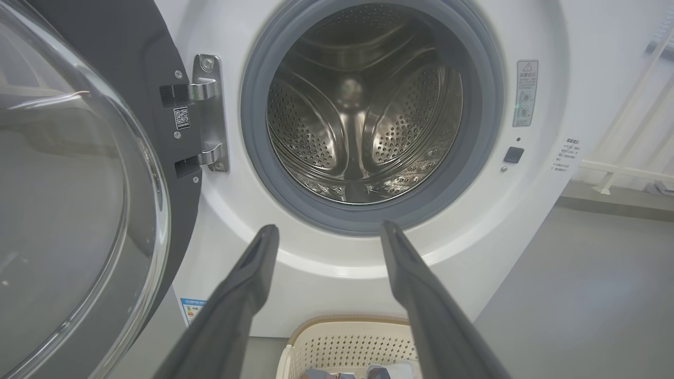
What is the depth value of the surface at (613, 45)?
The camera is 260 mm from the surface at (613, 45).
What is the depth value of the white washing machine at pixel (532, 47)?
The camera is 275 mm from the white washing machine at pixel (532, 47).
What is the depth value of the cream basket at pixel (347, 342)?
The camera is 465 mm from the cream basket at pixel (347, 342).
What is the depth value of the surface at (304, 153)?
The camera is 656 mm from the surface at (304, 153).
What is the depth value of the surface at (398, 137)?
The camera is 655 mm from the surface at (398, 137).
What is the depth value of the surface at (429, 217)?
The camera is 392 mm from the surface at (429, 217).
